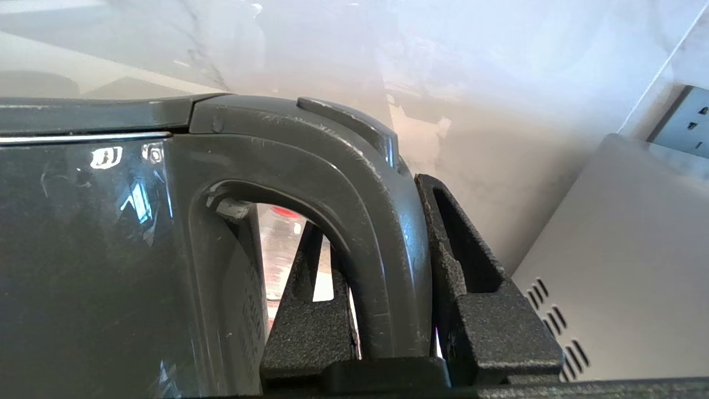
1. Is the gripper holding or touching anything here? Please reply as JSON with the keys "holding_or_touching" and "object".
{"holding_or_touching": true, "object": "curved dark grey handle"}
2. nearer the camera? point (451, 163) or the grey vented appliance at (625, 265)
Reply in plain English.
Of the two, point (451, 163) and the grey vented appliance at (625, 265), the one nearest the camera is the grey vented appliance at (625, 265).
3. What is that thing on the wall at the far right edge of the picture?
It is a wall power socket.
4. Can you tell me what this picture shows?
A black two-fingered gripper is around the curved handle of a dark grey kettle-like container, with a pale, glossy marbled wall behind and a light-coloured vented appliance to the right.
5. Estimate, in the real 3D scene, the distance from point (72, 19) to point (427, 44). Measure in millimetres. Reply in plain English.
A string stretched from point (72, 19) to point (427, 44) would measure 350 mm.
